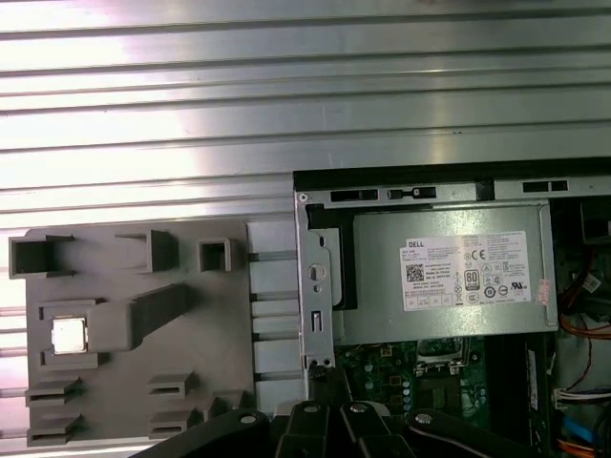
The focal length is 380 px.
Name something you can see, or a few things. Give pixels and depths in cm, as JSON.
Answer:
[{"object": "cpu", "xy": [70, 334], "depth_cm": 35.3}]

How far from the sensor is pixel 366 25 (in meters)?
0.391

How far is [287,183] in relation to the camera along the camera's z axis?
1.257 feet

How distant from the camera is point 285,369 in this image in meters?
0.376

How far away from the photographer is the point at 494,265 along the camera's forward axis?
22.4cm

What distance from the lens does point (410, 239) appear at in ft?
0.733

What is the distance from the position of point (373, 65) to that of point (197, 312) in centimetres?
30.9

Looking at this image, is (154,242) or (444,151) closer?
(154,242)

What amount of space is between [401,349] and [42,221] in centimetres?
37.8

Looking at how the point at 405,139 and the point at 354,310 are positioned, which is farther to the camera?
the point at 405,139

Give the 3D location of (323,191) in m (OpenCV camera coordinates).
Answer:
(0.010, -0.024, 0.213)

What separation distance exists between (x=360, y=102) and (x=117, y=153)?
0.829 ft

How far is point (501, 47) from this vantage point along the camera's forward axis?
1.292ft

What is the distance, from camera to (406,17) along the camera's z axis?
1.286ft

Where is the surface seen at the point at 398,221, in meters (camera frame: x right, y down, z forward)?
(0.055, -0.007, 0.223)

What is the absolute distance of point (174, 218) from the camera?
37.9cm

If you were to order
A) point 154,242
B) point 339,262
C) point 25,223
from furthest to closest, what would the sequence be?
1. point 25,223
2. point 154,242
3. point 339,262

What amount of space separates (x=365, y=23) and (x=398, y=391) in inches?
14.67
